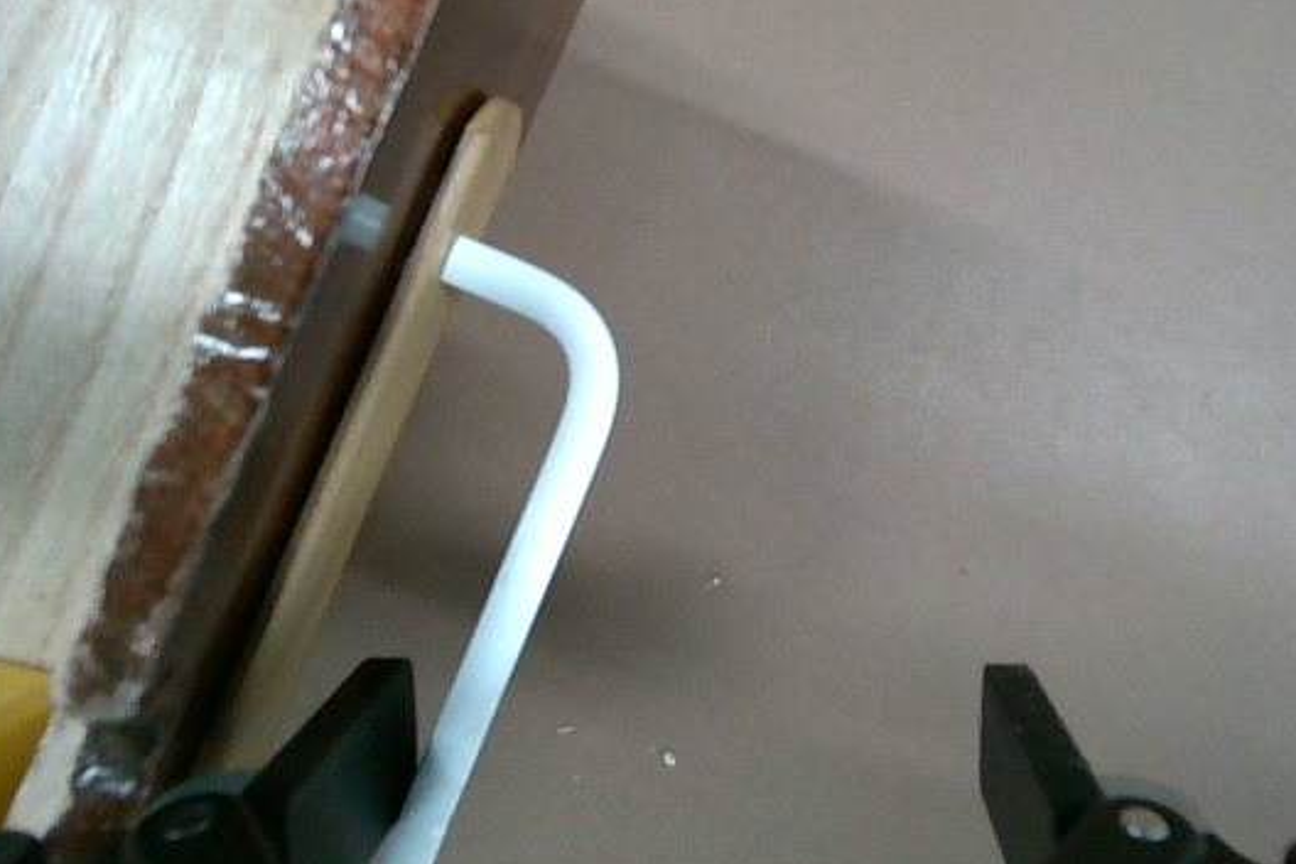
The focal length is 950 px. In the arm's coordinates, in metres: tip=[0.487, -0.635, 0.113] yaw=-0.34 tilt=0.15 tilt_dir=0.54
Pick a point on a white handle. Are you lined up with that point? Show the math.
White handle: at (484, 271)
Spot straight below the gripper: (689, 574)
Gap right in the picture ~ -0.028 m
Gap up in the picture ~ 0.073 m
Picture right, in the arm's axes = (cos(yaw), sin(yaw)) = (cos(-0.34), sin(-0.34)) = (0.943, -0.333)
Picture up, in the arm's axes = (-sin(yaw), cos(yaw)) = (0.333, 0.943)
Move = gap right * picture right + gap up * picture up = -0.028 * (0.943, -0.333) + 0.073 * (0.333, 0.943) = (-0.002, 0.078) m
Goal = tip + move = (0.487, -0.635) + (-0.002, 0.078) = (0.485, -0.557) m
Length of the move = sqrt((-0.002)**2 + 0.078**2) = 0.078 m
Lined up (within 0.02 m)? 0.078 >= 0.02, so no
